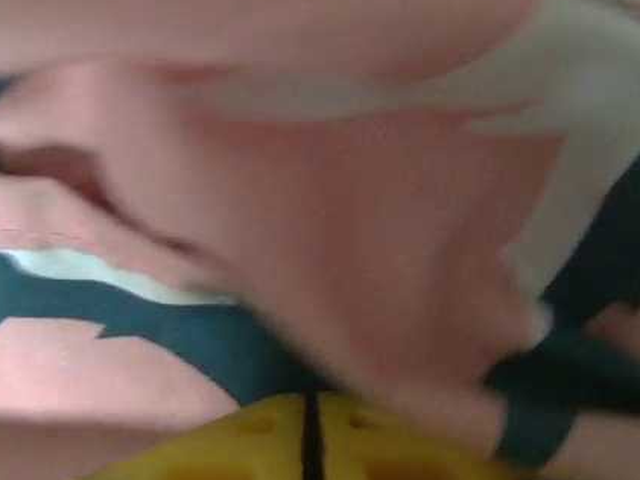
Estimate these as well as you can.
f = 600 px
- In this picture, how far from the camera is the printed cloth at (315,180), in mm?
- That's 71 millimetres.
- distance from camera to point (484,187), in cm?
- Maybe 7.3 centimetres.
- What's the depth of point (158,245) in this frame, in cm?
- Around 7.8 centimetres.
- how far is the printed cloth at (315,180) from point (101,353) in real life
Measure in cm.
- Roughly 4.8 centimetres in a straight line.
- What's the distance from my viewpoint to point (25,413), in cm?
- Estimated at 10.2 centimetres.
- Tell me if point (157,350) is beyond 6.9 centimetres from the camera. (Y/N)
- Y
